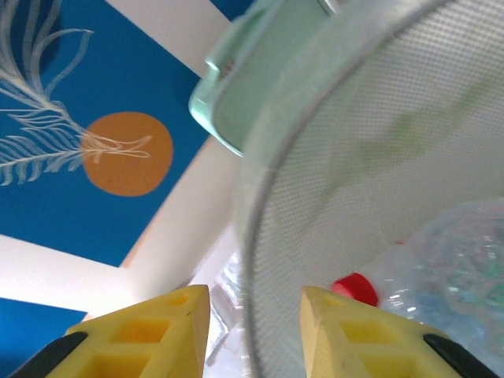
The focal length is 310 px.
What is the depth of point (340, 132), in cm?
21.1
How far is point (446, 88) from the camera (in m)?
0.202
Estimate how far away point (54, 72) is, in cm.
45.3
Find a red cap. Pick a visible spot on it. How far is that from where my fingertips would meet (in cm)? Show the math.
Where the fingertips would meet: at (254, 299), depth ≈ 9.4 cm
Red cap: at (354, 287), depth ≈ 20.2 cm
Forward = object depth - fingertip depth = 20.2 - 9.4 = 10.8 cm
Right of the fingertips ≈ 6.7 cm
Down from the fingertips ≈ 3.1 cm
Total distance = √(forward² + right² + down²) = √(10.8² + 6.7² + 3.1²) = 13.1 cm
